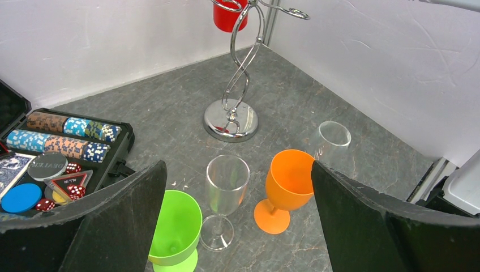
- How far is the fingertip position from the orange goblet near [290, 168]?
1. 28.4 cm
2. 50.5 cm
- 1.
